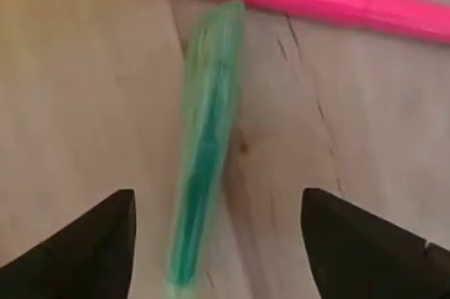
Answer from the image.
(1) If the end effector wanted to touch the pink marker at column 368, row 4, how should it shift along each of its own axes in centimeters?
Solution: right by 3.9 cm, then up by 4.9 cm, then forward by 2.3 cm
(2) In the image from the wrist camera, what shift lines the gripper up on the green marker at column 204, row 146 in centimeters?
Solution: left by 0.4 cm, then up by 1.2 cm
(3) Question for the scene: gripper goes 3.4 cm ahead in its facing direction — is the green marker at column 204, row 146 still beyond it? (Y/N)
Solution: N
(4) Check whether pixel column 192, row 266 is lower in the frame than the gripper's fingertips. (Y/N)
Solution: Y
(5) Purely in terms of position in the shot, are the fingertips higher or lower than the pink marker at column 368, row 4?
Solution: lower
